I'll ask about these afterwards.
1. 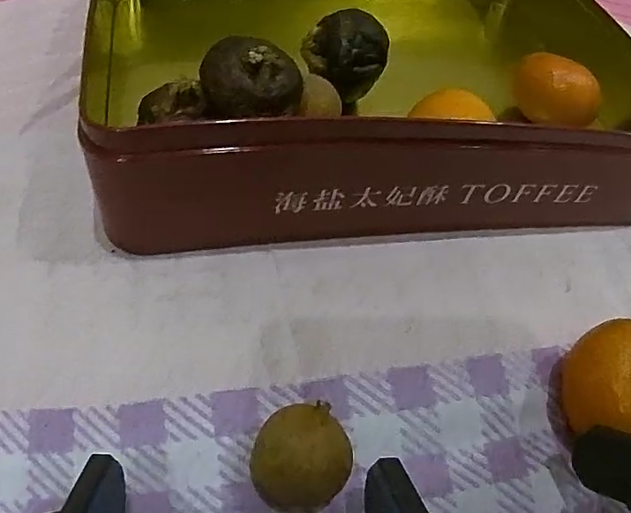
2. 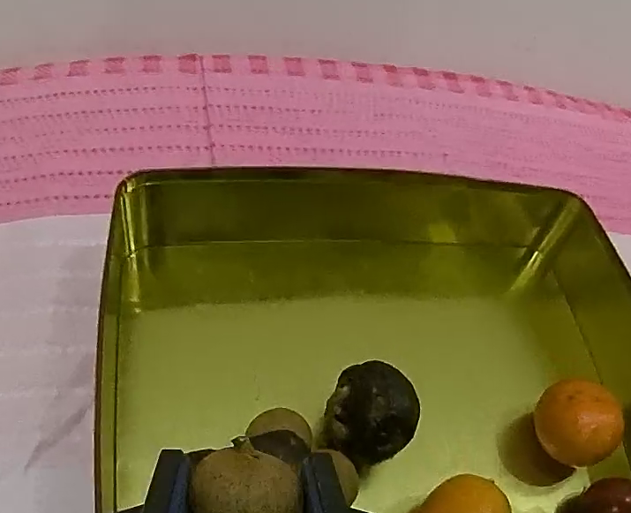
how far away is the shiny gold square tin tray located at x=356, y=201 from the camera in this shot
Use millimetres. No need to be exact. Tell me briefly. Approximately 254 mm.
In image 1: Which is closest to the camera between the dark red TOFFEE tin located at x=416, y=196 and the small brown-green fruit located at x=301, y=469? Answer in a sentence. That's the small brown-green fruit.
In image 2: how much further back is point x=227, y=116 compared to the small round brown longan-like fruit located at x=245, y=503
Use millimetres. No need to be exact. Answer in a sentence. That's about 229 mm.
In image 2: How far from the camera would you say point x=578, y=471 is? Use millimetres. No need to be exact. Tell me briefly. Approximately 215 mm.
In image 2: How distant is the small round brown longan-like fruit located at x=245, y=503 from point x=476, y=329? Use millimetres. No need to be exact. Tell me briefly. roughly 181 mm
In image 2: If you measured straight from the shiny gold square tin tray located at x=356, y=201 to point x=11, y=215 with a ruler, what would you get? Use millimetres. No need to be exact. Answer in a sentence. The distance is about 175 mm.
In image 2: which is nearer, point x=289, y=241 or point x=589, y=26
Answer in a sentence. It's point x=289, y=241.
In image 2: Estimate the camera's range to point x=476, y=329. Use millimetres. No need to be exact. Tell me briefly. 256 mm, roughly.
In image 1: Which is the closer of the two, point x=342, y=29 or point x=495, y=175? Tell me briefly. Closer: point x=495, y=175
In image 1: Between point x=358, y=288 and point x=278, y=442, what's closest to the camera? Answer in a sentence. Point x=278, y=442 sits closer.
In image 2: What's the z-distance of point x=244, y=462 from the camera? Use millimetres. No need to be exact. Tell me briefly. Around 107 mm.
